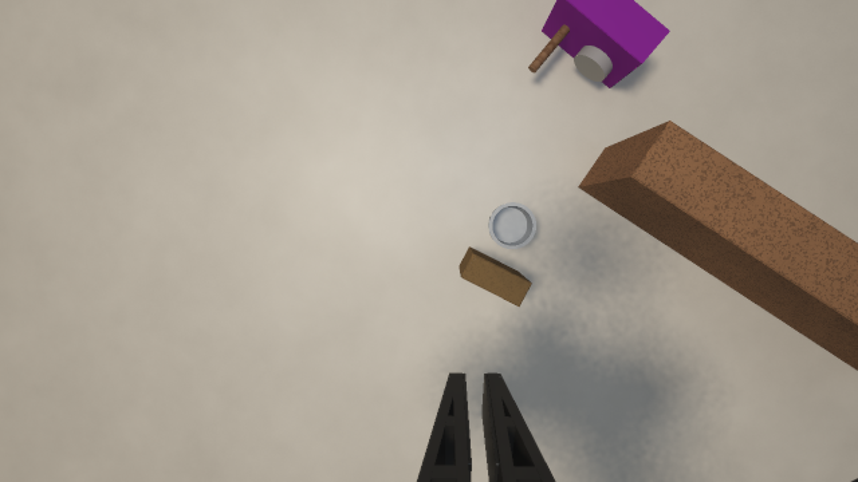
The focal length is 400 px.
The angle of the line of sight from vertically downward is 5 degrees.
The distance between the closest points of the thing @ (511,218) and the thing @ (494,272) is 1.1 centimetres.
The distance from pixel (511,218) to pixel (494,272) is 6.0 centimetres.
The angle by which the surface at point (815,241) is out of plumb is 90 degrees.
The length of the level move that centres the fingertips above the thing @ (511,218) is 5.9 centimetres.
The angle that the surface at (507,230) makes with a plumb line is 90 degrees.
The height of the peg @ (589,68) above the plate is 0.8 centimetres.
